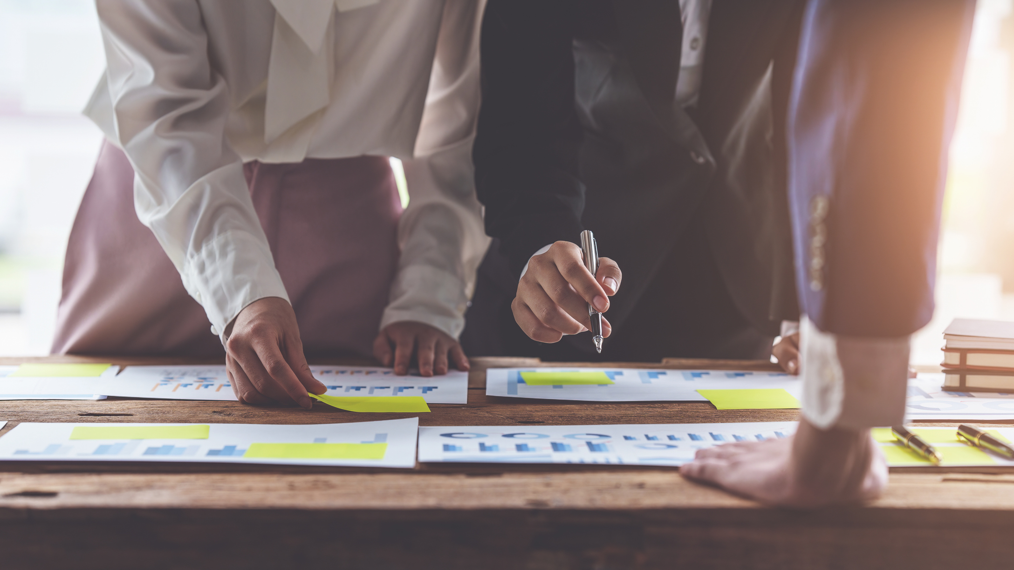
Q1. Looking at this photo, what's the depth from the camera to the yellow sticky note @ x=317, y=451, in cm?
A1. 60.4 centimetres

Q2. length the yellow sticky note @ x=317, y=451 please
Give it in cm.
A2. 10.6 centimetres

